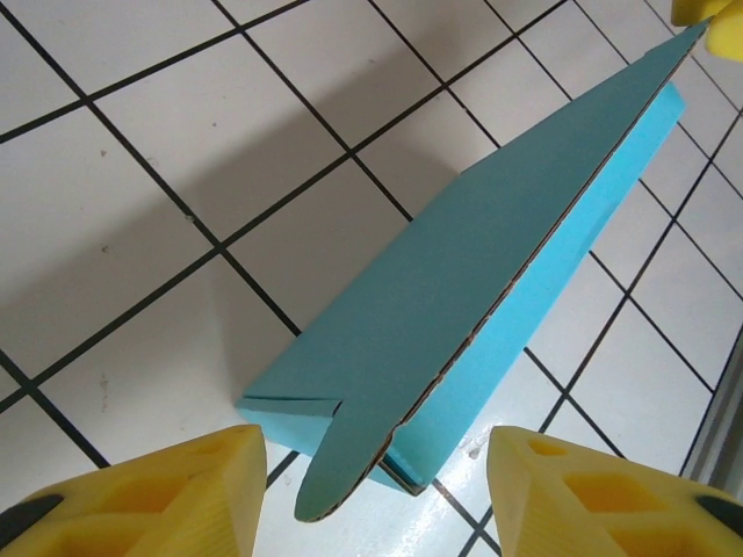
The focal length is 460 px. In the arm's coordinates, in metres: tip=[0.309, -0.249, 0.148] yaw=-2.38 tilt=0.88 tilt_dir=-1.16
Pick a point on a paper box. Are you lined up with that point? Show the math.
Paper box: at (377, 391)
Spot straight below the gripper: (376, 448)
Offset right in the picture ≈ 0.003 m
Offset up in the picture ≈ 0.011 m
Picture right, in the arm's axes = (cos(yaw), sin(yaw)) = (cos(-2.38), sin(-2.38)) = (-0.724, -0.690)
Picture up, in the arm's axes = (-sin(yaw), cos(yaw)) = (0.690, -0.724)
Move = offset right · picture right + offset up · picture up = 0.003 · (-0.724, -0.690) + 0.011 · (0.690, -0.724) = (0.005, -0.010) m
Target = tip + move = (0.309, -0.249) + (0.005, -0.010) = (0.314, -0.259) m
Length of the move = √(0.005² + (-0.010)²) = 0.011 m
Lined up (within 0.02 m)? 0.011 < 0.02, so yes
